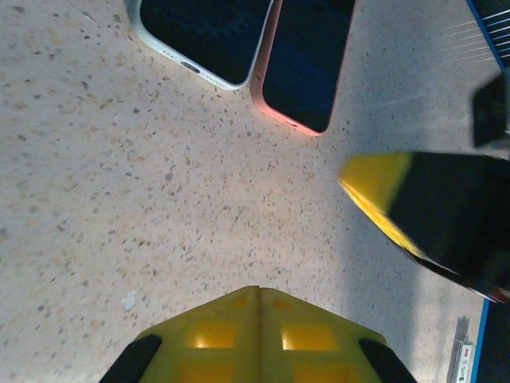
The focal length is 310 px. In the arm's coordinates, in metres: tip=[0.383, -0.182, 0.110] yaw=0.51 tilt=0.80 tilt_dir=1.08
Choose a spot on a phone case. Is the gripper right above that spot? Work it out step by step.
Phone case: pixel (147, 39)
Going straight down, the gripper lands at: (142, 243)
Error right in the picture ≈ 0.002 m
Error up in the picture ≈ 0.106 m
Picture right, in the arm's axes = (cos(yaw), sin(yaw)) = (cos(0.51), sin(0.51)) = (0.873, 0.488)
Picture up, in the arm's axes = (-sin(yaw), cos(yaw)) = (-0.488, 0.873)
Move = error right · picture right + error up · picture up = 0.002 · (0.873, 0.488) + 0.106 · (-0.488, 0.873) = (-0.050, 0.094) m
New position = tip + move = (0.383, -0.182) + (-0.050, 0.094) = (0.333, -0.088) m
Length of the move = √((-0.050)² + 0.094²) = 0.106 m
Lined up (within 0.02 m)? 0.106 ≥ 0.02, so no
